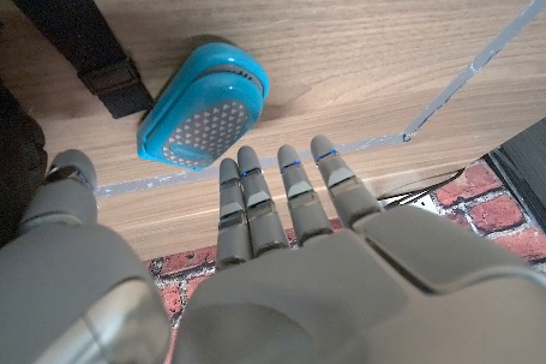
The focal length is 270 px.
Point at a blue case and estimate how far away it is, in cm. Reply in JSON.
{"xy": [208, 109], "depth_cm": 14.0}
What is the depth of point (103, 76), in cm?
14.1
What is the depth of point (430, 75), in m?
0.21
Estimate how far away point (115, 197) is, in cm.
26.4
